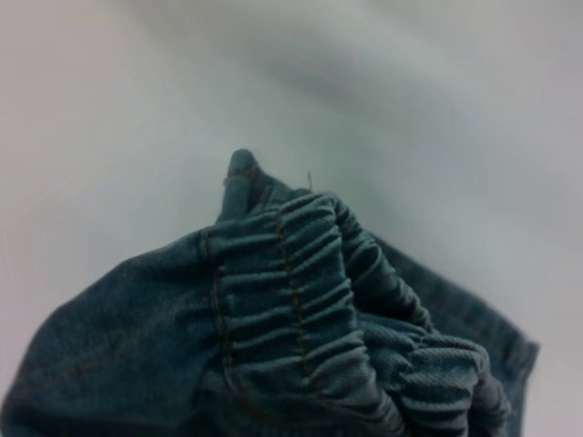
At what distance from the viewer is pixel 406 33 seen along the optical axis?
15.74 inches

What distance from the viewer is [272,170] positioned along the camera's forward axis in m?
0.314

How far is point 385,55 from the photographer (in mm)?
383

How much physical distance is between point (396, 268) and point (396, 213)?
3.7cm

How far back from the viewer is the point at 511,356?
319 millimetres

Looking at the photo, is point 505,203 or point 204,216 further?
point 505,203

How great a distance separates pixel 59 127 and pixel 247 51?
0.122 m

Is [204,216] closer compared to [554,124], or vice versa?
[204,216]

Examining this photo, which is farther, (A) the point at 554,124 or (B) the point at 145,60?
(A) the point at 554,124

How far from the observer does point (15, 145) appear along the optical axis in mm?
267

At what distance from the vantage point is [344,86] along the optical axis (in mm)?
358

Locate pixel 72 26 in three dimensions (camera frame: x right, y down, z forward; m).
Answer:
(-0.122, -0.105, 0.304)

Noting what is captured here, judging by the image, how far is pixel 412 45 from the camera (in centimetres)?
39.7

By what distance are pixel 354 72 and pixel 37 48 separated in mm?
189

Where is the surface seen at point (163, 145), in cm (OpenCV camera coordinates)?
(-7.1, -4.0, 29.6)

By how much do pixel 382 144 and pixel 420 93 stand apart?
0.058 metres

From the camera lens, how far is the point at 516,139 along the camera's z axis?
398mm
